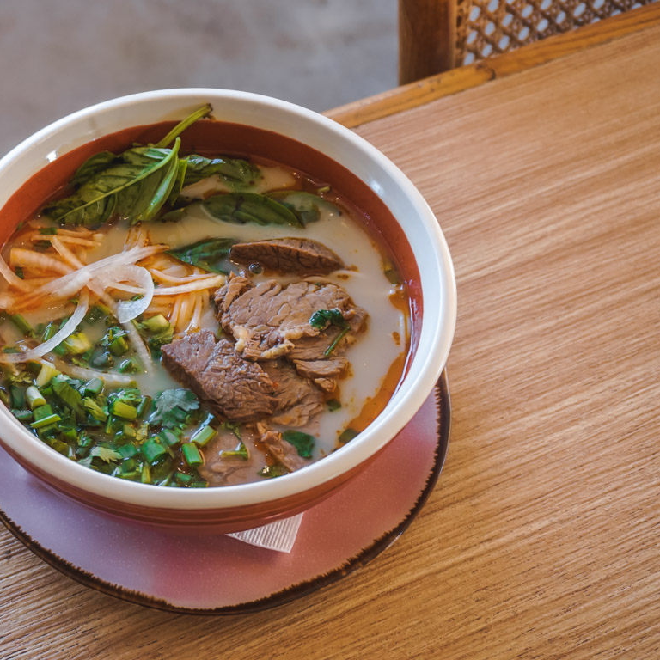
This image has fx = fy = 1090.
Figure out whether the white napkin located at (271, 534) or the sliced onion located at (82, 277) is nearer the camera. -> That would be the white napkin.
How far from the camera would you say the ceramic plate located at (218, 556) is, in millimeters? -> About 430 millimeters from the camera.
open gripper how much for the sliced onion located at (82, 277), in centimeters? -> Approximately 0.8 centimeters.
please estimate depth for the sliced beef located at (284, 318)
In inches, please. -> 19.0 inches from the camera.
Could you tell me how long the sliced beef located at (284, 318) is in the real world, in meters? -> Around 0.065 meters, longest side.
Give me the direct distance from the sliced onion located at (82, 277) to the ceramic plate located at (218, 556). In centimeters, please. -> I'd say 14.4 centimeters.
